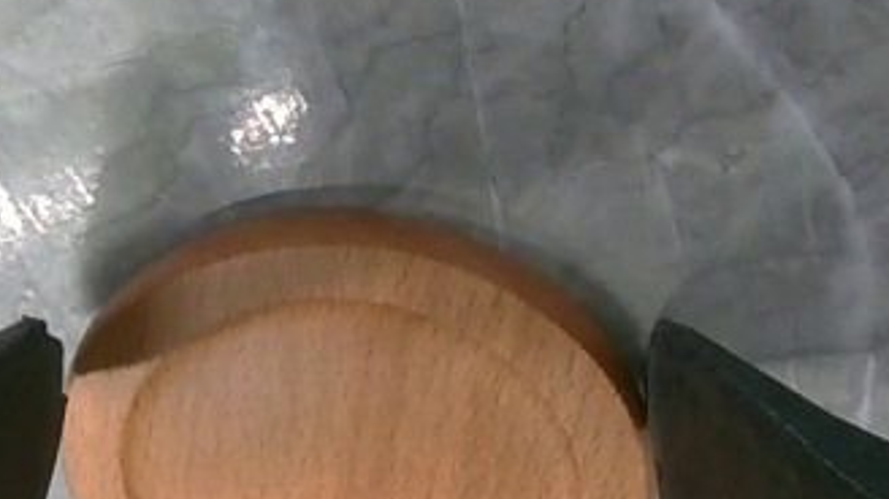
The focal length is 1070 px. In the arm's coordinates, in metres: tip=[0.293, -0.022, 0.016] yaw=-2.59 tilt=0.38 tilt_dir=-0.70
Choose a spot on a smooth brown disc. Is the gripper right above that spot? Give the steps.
Smooth brown disc: pixel (359, 448)
Where the gripper would land: (351, 346)
Offset right in the picture: about 0.002 m
Offset up in the picture: about -0.016 m
Picture right, in the arm's axes = (cos(yaw), sin(yaw)) = (cos(-2.59), sin(-2.59)) = (-0.852, -0.524)
Picture up, in the arm's axes = (-sin(yaw), cos(yaw)) = (0.524, -0.852)
Move = offset right * picture right + offset up * picture up = 0.002 * (-0.852, -0.524) + (-0.016) * (0.524, -0.852) = (-0.010, 0.013) m
New position = tip + move = (0.293, -0.022) + (-0.010, 0.013) = (0.283, -0.009) m
Distance to move = sqrt((-0.010)^2 + 0.013^2) = 0.016 m
Lined up (within 0.02 m)? 0.016 < 0.02, so yes
